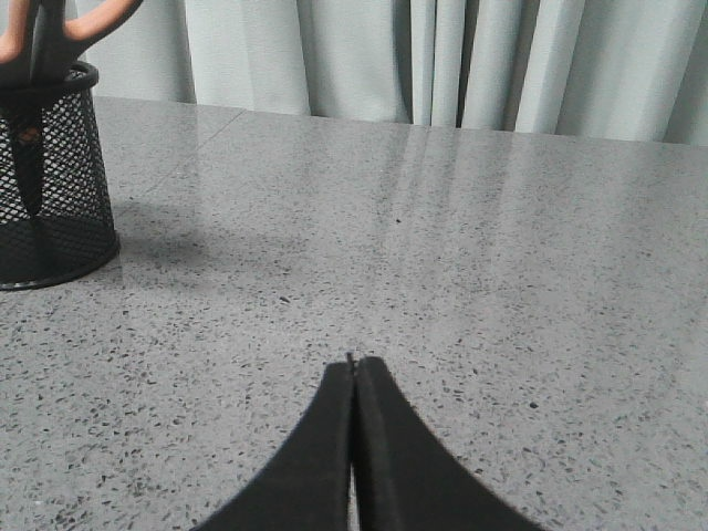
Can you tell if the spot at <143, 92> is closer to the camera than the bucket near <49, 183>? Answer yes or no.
No

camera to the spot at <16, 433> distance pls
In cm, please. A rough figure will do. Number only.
19

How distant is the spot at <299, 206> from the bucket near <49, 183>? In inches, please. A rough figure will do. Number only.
6

